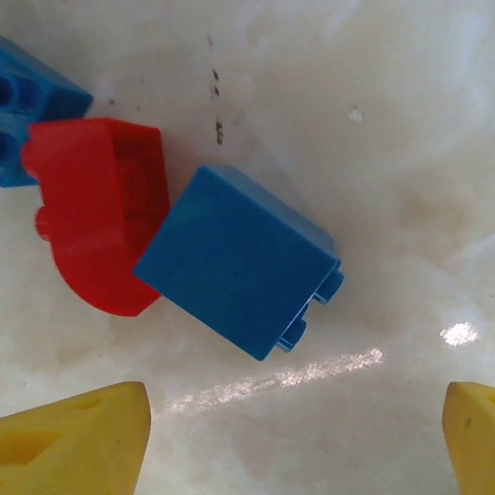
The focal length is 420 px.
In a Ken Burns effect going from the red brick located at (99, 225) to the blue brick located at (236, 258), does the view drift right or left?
right
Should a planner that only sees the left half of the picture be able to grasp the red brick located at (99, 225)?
yes
